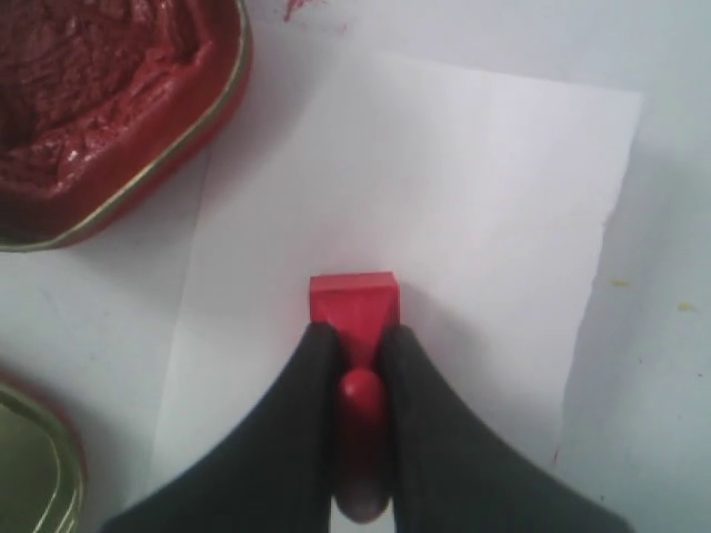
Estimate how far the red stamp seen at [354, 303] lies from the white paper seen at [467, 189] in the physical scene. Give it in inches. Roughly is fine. Roughly 2 inches.
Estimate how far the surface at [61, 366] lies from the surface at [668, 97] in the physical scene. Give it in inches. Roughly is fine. Roughly 7 inches.
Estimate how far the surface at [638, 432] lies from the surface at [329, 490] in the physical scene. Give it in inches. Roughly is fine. Roughly 4 inches.
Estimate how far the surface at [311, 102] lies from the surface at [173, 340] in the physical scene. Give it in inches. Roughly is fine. Roughly 3 inches.
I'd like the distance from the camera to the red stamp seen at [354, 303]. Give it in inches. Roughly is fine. Roughly 5 inches.
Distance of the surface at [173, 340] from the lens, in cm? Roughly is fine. Roughly 15 centimeters.
